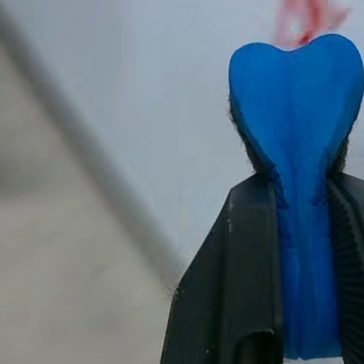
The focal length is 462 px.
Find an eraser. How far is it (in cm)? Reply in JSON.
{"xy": [298, 126], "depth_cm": 9.8}
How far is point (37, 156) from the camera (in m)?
0.20
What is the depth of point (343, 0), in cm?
15.1
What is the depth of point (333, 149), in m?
0.09
